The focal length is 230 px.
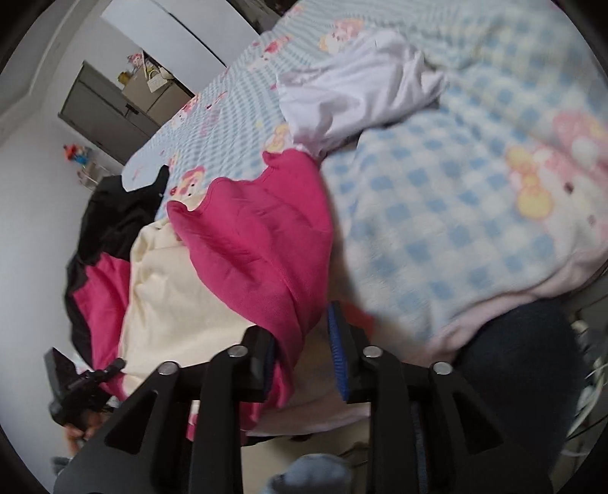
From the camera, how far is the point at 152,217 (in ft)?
1.595

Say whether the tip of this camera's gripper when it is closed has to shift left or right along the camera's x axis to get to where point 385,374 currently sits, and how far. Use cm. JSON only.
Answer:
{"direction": "right", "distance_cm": 2.6}

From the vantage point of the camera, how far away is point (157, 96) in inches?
57.32

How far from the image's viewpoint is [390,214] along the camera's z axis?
0.530 ft

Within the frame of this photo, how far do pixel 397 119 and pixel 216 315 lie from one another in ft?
0.822

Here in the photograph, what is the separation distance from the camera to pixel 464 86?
0.438 ft

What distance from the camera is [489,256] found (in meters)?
0.109

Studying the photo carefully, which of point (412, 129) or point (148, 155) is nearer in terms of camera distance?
point (412, 129)

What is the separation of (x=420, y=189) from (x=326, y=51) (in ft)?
1.460

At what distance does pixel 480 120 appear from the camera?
0.128 metres

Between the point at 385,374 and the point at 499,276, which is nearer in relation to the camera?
the point at 385,374

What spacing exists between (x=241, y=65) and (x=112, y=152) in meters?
2.465

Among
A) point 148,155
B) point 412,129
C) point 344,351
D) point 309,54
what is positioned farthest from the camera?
point 148,155

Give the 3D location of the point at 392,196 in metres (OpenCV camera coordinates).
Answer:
(0.070, -0.042, 0.169)

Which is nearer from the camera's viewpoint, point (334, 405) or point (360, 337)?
point (360, 337)

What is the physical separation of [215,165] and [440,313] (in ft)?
1.506

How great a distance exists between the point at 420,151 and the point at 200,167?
0.462 m

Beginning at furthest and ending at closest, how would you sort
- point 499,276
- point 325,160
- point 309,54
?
point 309,54 → point 325,160 → point 499,276

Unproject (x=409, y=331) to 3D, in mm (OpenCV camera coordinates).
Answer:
(67, 51, 129)

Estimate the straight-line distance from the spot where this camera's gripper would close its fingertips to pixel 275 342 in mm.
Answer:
38

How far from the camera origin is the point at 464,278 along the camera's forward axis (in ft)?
0.384

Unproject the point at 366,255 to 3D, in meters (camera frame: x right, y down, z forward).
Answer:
(0.044, 0.004, 0.158)

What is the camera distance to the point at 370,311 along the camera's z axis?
144 millimetres

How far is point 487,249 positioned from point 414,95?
0.176 m

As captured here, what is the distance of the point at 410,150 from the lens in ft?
0.587

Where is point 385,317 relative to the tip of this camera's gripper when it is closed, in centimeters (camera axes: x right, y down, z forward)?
(5.1, 0.7, 0.9)

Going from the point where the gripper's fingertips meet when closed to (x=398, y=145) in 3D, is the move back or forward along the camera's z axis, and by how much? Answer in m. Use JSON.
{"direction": "forward", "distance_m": 0.059}
